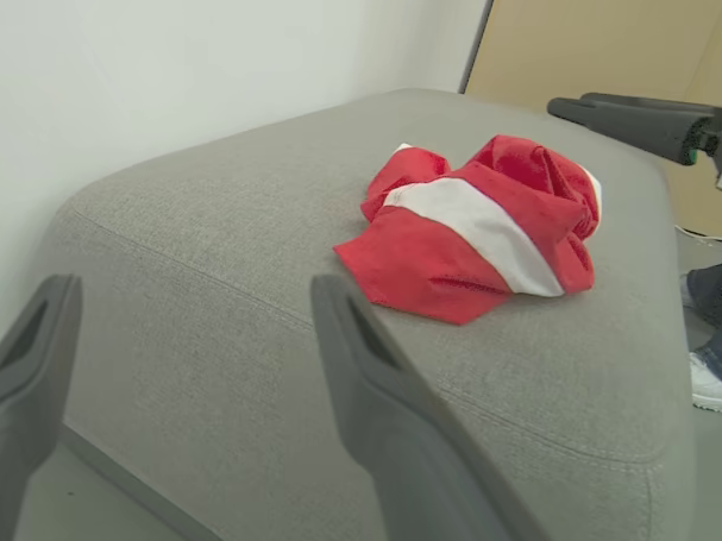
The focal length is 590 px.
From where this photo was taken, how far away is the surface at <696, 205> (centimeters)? 181.5cm
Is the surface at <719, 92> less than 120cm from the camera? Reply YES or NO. NO
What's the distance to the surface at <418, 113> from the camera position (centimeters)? 92.4cm
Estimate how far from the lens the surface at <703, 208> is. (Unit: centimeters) 178.7cm
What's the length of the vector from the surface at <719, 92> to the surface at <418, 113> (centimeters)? 119.6cm
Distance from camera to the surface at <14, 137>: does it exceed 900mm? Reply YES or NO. NO
